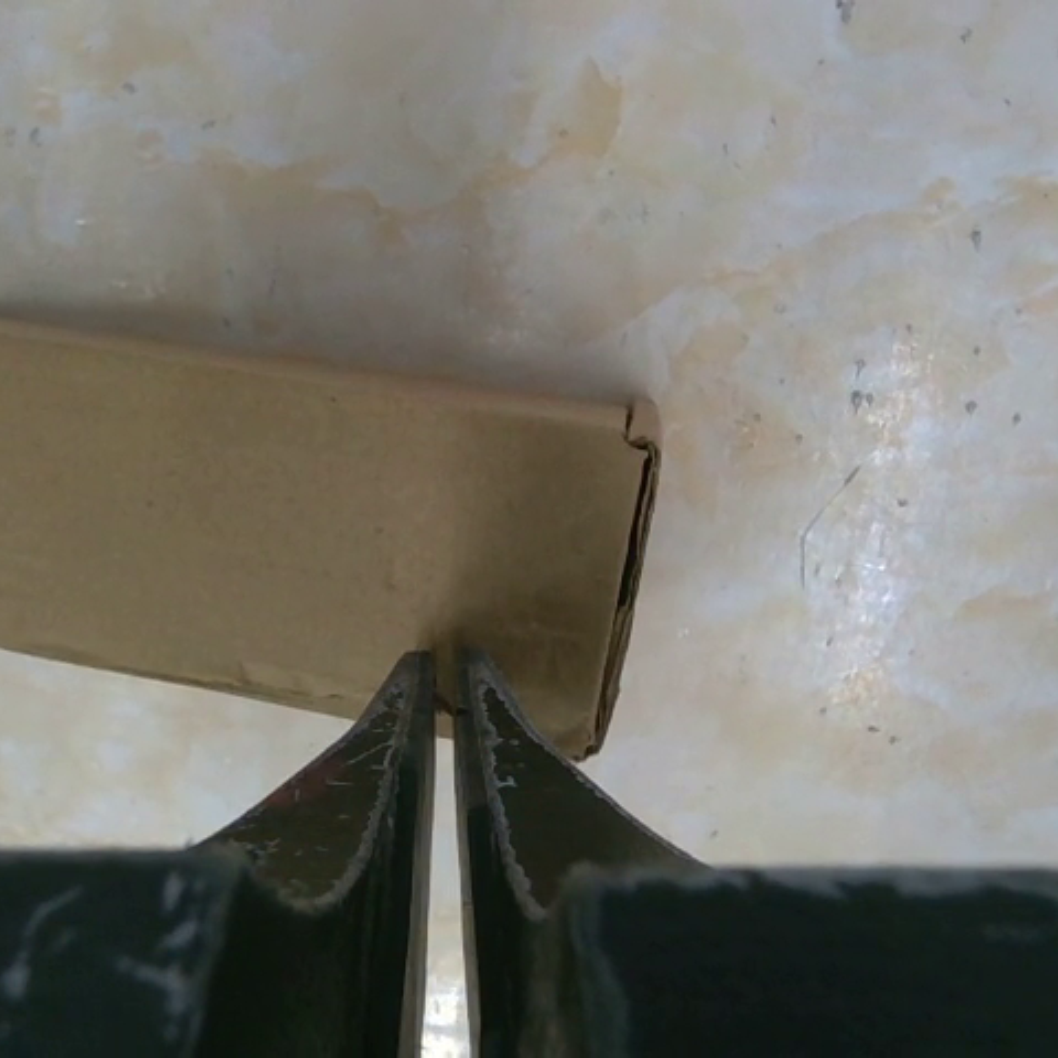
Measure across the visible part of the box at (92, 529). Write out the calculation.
Actual span ≈ 5.3 cm
Edges: (70, 660), (124, 341)
Span in the image = √((124 - 70)² + (660 - 341)²) = 324 px
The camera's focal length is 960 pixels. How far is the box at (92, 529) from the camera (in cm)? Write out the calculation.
Distance from the camera = focal length · actual span / span in the image = 960 · 5.3 / 324 = 15.7 cm
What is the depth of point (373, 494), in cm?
14.7
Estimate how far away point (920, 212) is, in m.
0.21
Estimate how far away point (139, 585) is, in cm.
15.3
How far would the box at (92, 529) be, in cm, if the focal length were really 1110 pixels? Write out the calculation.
Distance from the camera = focal length · actual span / span in the image = 1110 · 5.3 / 324 = 18.2 cm
